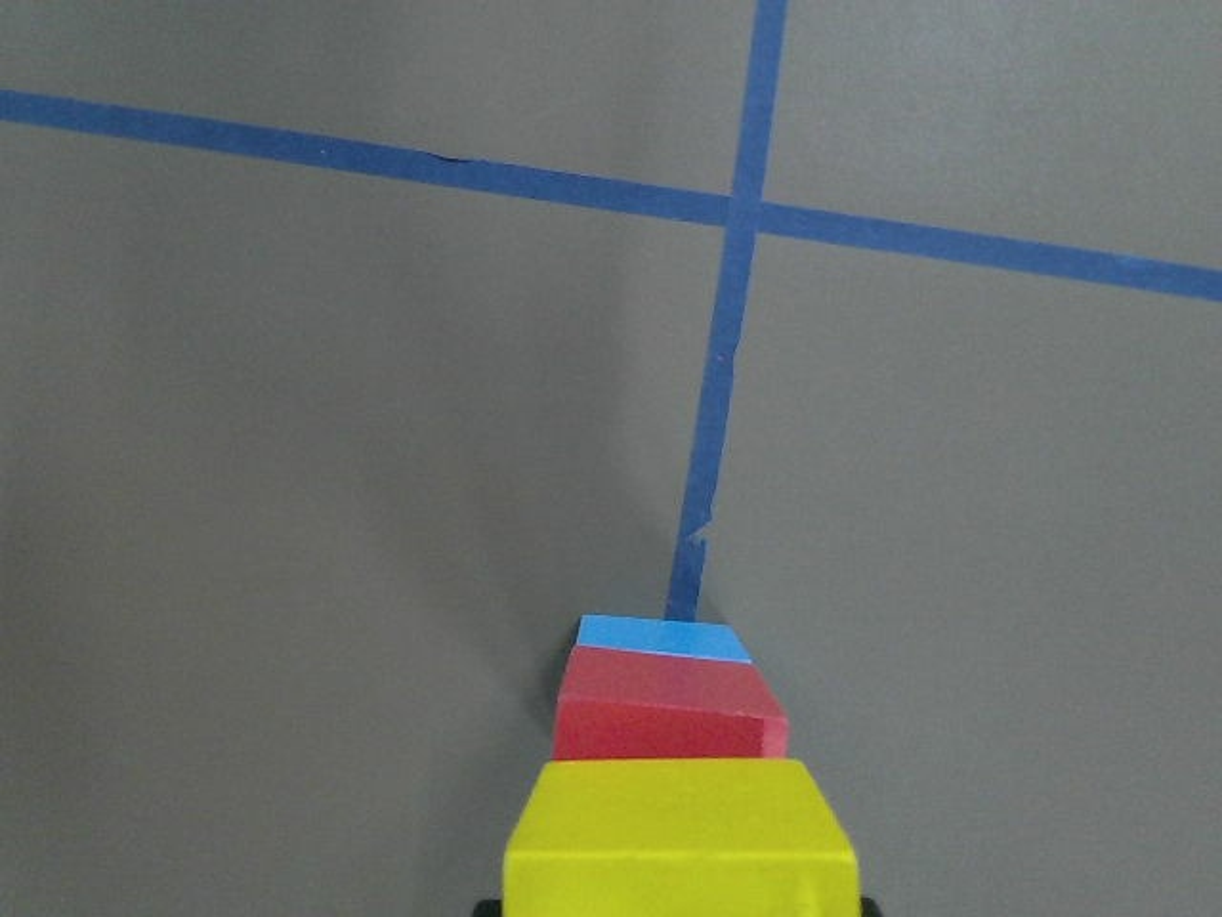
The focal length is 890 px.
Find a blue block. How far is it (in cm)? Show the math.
Location: (638, 635)
Edge pixels: (580, 628), (741, 644)
Apparent span = sqrt((741 - 580)^2 + (644 - 628)^2) = 162 px
True span ≈ 4.8 cm
Distance from the camera = focal length * true span / apparent span = 890 * 4.8 / 162 = 26.4 cm
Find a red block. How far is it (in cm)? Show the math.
Location: (631, 705)
Edge pixels: (558, 703), (778, 703)
Apparent span = 778 - 558 = 220 px
True span ≈ 5.1 cm
Distance from the camera = focal length * true span / apparent span = 890 * 5.1 / 220 = 20.6 cm
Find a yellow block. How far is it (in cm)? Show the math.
Location: (663, 835)
Edge pixels: (512, 837), (846, 837)
Apparent span = 846 - 512 = 334 px
True span ≈ 5.6 cm
Distance from the camera = focal length * true span / apparent span = 890 * 5.6 / 334 = 14.9 cm
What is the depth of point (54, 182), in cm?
28.4
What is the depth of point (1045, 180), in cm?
28.4
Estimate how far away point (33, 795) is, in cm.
28.8
